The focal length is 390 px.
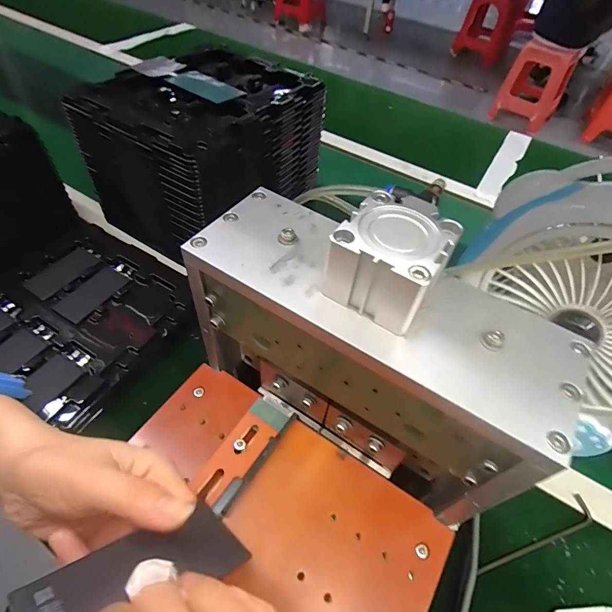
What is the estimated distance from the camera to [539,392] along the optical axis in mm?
189

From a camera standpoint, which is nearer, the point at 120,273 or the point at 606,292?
the point at 606,292

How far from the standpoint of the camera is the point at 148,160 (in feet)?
1.495

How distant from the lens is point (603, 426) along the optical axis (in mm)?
382

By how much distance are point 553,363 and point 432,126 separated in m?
0.895

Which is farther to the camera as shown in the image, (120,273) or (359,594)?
(120,273)

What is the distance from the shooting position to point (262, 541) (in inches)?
10.08

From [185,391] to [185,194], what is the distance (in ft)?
0.815

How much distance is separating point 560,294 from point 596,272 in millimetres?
32

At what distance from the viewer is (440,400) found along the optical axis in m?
0.188

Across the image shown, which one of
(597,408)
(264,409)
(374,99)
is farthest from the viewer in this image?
(374,99)

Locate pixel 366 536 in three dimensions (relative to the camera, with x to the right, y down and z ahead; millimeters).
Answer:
(42, 157, 264)

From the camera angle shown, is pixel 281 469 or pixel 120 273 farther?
pixel 120 273

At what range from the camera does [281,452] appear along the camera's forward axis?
0.939 ft

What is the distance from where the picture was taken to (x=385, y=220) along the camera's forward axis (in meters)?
0.200

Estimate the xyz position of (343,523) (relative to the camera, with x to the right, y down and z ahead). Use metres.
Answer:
(0.026, 0.150, 0.268)

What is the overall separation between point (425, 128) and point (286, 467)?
3.010ft

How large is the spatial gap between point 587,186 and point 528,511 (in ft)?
1.004

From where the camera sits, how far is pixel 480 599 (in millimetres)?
334

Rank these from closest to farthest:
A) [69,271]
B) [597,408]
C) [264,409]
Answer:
[264,409] → [597,408] → [69,271]

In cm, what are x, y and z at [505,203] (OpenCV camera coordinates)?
(19.8, -10.2, 38.4)

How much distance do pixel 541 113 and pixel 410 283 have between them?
281.8 cm

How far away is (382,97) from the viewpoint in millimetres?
916
